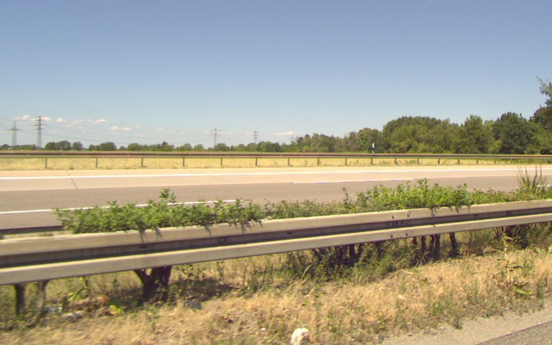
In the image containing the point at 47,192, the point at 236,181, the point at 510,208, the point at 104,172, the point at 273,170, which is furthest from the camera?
the point at 273,170

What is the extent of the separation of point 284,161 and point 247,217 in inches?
848

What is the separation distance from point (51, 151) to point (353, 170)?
1320 centimetres

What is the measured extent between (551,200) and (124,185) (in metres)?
10.9

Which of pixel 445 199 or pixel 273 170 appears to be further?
pixel 273 170

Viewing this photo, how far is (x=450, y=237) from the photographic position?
5719mm

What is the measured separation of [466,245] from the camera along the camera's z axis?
235 inches

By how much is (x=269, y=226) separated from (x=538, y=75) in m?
50.5

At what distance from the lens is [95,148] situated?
20.4 meters

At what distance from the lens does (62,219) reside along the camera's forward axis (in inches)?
141

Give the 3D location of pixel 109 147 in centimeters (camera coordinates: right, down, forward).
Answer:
(-755, -111, 2074)

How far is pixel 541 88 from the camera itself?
4497 cm

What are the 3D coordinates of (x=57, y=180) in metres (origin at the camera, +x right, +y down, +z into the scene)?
(-6.65, 0.22, 14.10)

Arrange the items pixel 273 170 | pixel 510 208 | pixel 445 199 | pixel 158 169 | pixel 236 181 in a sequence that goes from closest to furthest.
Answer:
pixel 445 199
pixel 510 208
pixel 236 181
pixel 158 169
pixel 273 170

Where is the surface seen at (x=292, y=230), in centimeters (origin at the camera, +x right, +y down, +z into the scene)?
(16, 52, 432)

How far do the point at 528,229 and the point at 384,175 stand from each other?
12062mm

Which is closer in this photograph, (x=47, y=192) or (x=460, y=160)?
(x=47, y=192)

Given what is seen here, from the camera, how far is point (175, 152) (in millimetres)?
22212

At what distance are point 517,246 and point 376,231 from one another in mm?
2370

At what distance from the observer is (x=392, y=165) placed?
2466 cm

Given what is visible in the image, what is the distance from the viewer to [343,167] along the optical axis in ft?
73.0

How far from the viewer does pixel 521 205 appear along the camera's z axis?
596cm

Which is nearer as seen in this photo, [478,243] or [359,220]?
[359,220]
